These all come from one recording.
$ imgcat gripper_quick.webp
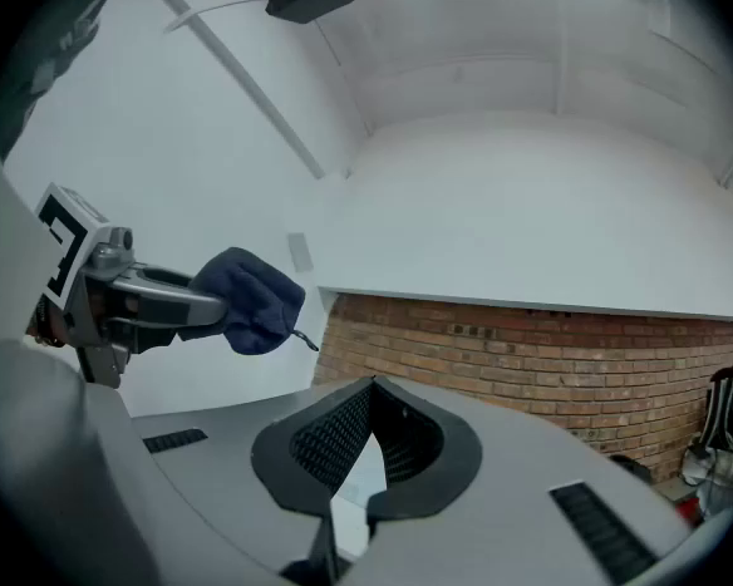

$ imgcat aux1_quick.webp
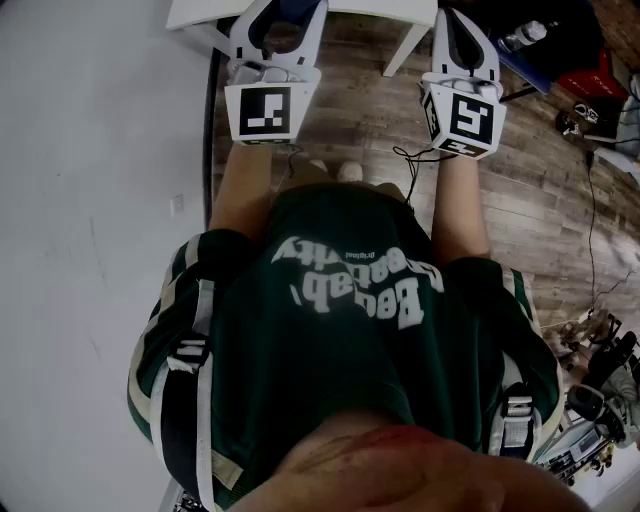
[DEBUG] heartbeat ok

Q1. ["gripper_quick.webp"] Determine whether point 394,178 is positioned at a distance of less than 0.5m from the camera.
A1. No

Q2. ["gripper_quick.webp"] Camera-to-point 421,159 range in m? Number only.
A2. 1.166

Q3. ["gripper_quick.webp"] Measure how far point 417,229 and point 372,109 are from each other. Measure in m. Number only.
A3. 1.625

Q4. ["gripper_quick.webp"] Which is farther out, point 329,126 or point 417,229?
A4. point 329,126

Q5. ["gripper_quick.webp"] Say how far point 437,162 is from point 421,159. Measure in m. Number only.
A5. 0.136

